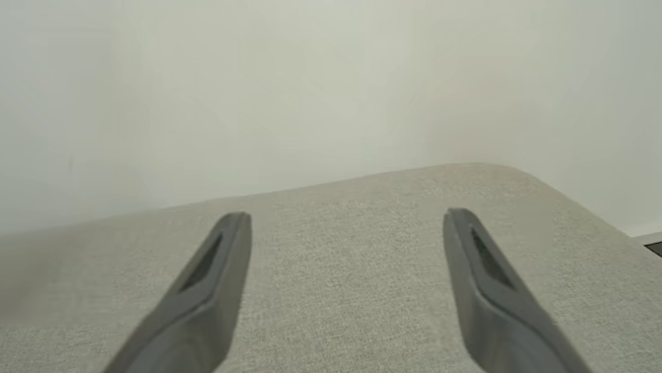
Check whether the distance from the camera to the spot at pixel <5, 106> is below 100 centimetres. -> yes
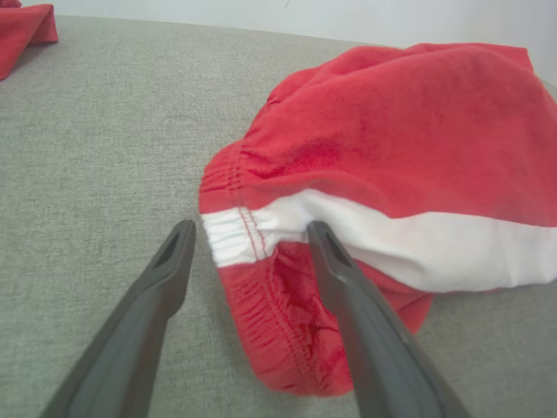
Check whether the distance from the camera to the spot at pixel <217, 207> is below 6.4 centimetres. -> no
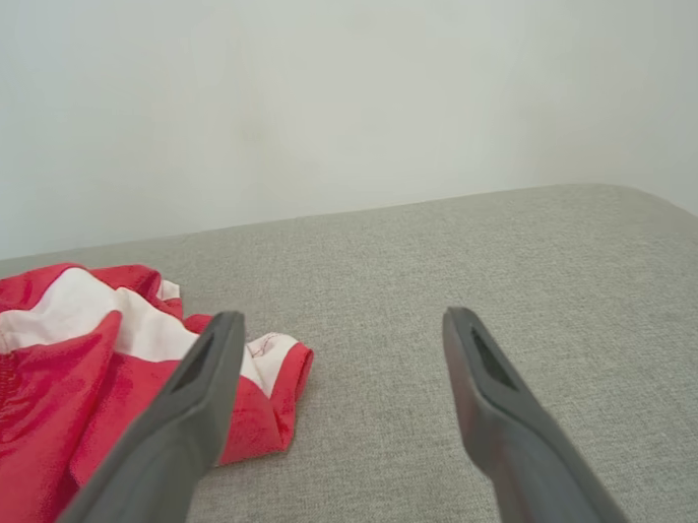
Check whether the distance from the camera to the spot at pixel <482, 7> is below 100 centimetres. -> yes
